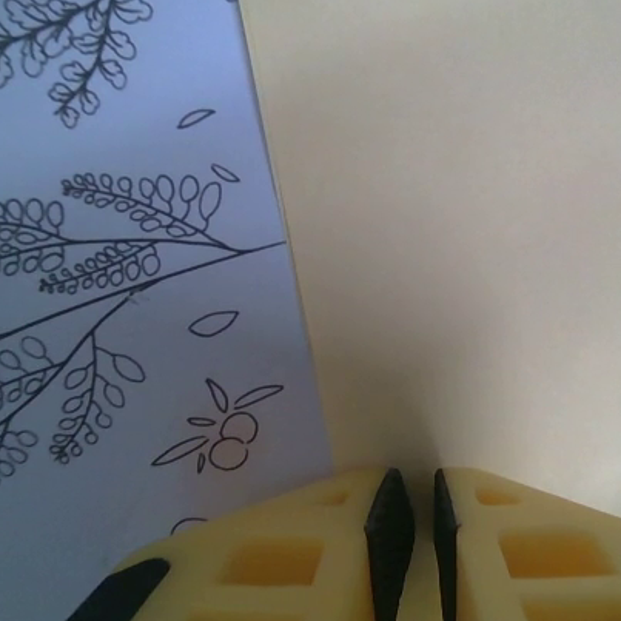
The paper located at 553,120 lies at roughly 0.092 m from the camera.
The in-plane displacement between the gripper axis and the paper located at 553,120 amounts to 0.022 m to the right and 0.053 m up.
